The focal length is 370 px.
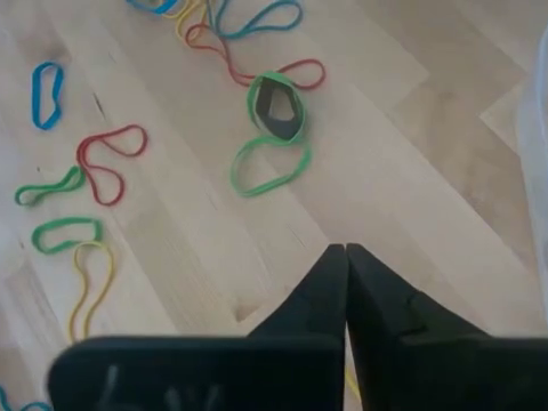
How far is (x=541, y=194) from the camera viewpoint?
23.2cm

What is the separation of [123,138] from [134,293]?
5.60 inches

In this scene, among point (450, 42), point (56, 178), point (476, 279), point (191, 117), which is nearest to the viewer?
point (476, 279)

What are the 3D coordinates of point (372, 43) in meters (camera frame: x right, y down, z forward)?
(0.080, -0.131, 0.293)

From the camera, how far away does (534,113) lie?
0.796 ft

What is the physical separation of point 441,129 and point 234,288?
19.7 cm

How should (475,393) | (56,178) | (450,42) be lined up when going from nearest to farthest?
1. (475,393)
2. (450,42)
3. (56,178)

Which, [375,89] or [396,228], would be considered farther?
[375,89]

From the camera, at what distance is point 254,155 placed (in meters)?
0.310

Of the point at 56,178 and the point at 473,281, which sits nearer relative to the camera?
the point at 473,281

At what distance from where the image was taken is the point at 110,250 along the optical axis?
0.340 metres

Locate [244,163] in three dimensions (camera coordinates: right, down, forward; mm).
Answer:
(-23, -35, 312)

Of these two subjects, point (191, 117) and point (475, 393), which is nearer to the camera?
point (475, 393)

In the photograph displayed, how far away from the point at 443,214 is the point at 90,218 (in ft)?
0.991

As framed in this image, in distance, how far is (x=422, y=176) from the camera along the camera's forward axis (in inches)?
10.29

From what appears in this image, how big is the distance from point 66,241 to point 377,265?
34.6 centimetres

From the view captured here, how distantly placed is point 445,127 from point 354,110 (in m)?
0.070

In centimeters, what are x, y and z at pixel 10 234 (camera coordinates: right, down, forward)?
(-25.3, 2.8, 38.2)

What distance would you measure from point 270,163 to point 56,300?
22.9 cm

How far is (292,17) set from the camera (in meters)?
0.322

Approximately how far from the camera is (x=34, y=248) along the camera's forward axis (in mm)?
369

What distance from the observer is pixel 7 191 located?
0.394m

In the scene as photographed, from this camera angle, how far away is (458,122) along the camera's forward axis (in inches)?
10.21
